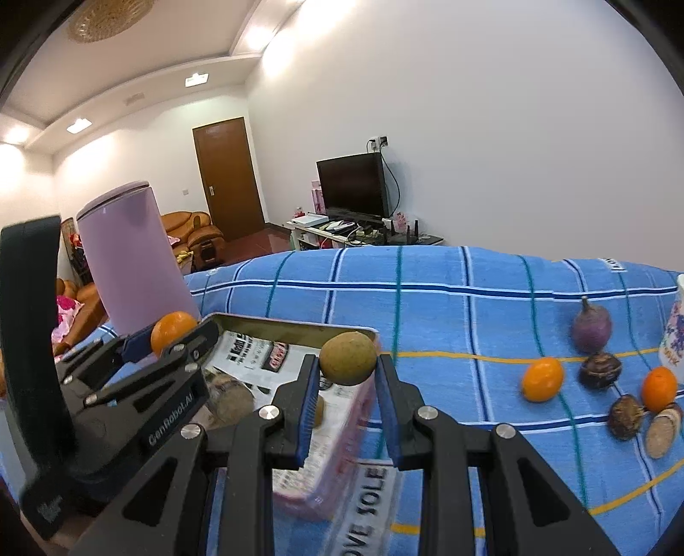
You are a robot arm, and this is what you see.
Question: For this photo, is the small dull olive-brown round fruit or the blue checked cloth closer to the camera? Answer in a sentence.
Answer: The nearer one is the small dull olive-brown round fruit.

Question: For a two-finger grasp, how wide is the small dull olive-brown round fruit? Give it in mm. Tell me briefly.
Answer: Close to 26 mm.

